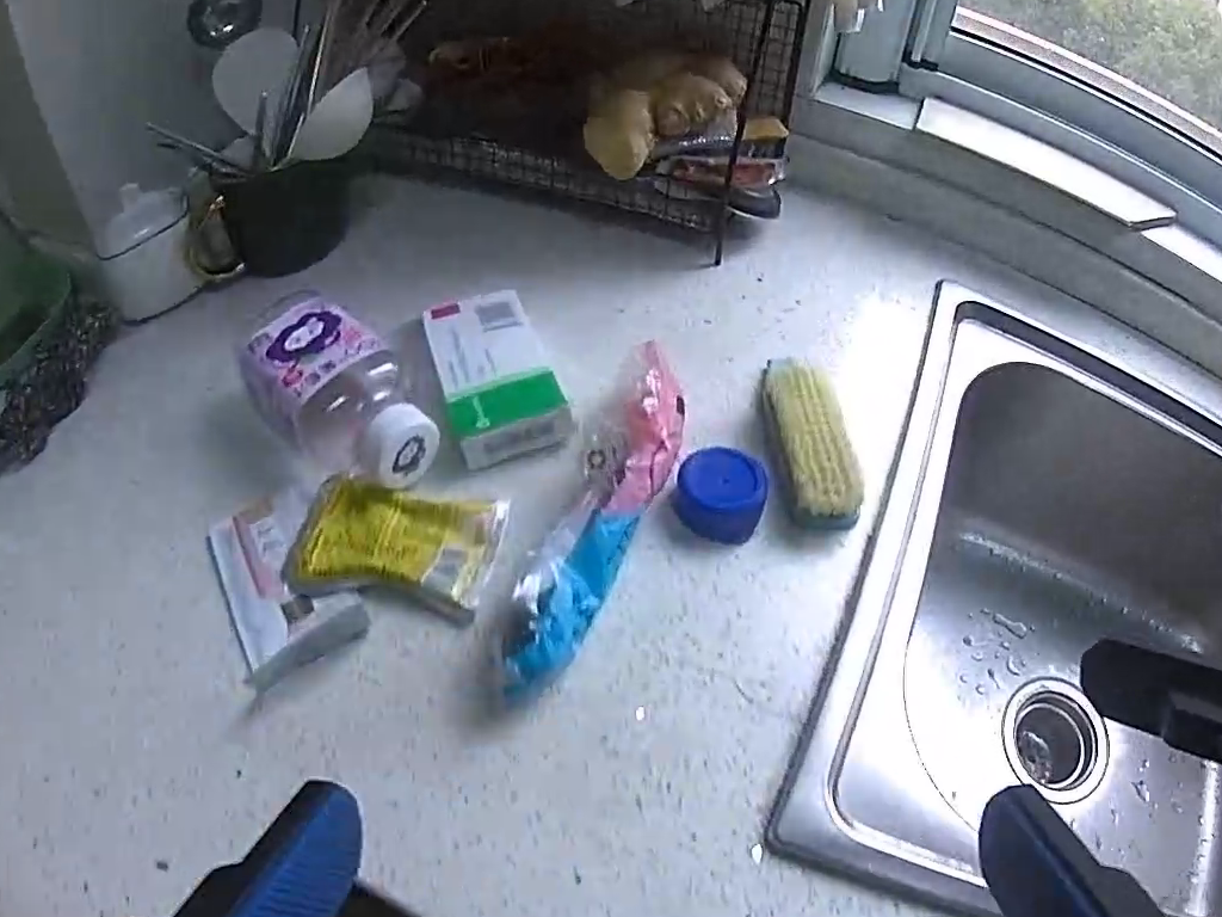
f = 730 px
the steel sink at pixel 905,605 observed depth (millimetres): 335
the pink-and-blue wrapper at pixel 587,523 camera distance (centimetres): 30.4
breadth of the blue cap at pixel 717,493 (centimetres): 4.3
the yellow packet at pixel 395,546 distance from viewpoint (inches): 12.6
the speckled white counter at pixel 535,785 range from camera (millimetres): 277
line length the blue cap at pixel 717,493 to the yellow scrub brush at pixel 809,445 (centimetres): 5.2
